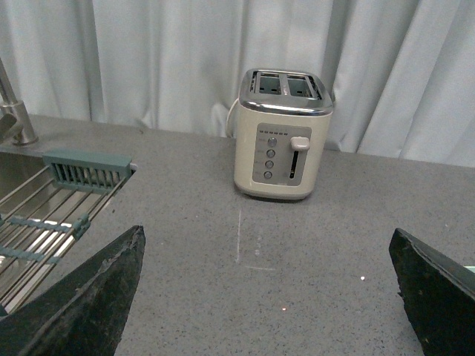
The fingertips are 25.4 cm off the work surface.
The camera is 32.4 cm above the work surface.
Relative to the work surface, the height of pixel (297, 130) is 14.7 cm.
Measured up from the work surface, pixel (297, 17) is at 28.2 cm.
